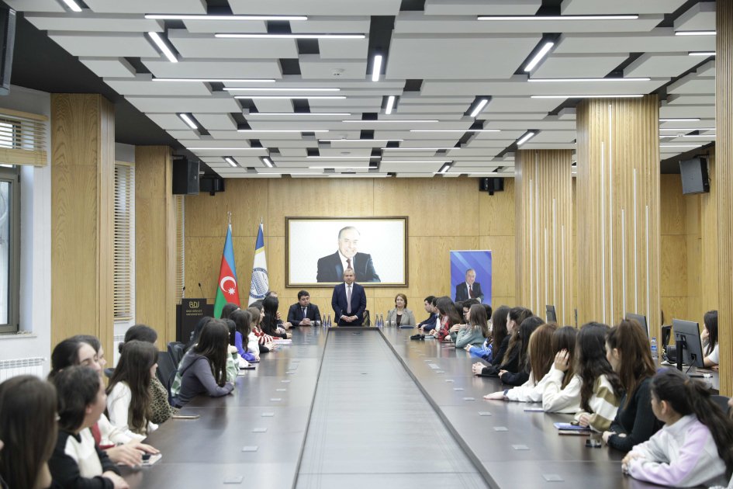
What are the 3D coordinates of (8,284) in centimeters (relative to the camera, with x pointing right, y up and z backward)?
(-428, -48, -915)

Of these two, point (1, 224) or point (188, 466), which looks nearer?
point (188, 466)

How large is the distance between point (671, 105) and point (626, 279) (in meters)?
2.24

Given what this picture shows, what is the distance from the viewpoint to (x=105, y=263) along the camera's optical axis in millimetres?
9547

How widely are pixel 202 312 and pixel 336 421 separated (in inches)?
312

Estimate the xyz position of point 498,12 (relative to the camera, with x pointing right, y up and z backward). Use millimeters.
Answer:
(1039, 1830, -6031)

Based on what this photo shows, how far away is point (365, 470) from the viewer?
461 centimetres

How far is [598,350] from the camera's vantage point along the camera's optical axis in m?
4.79

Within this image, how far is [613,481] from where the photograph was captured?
11.2ft

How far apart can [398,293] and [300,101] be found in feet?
27.3

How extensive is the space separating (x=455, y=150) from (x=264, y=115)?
165 inches

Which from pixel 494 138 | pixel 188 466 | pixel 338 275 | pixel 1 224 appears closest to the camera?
pixel 188 466

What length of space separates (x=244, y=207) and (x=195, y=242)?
1329 mm

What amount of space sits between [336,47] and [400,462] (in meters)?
3.86

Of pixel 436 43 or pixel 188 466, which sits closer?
pixel 188 466

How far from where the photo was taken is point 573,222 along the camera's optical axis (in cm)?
1617

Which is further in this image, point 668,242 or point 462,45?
point 668,242

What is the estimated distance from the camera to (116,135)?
12.2 m

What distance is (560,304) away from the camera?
12664 millimetres

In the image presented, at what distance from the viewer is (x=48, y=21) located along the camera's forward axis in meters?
6.21

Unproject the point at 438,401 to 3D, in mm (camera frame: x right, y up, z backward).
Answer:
(541, -1178, -5742)

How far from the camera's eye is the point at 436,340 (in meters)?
11.1

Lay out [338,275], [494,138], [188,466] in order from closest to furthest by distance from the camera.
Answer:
1. [188,466]
2. [494,138]
3. [338,275]
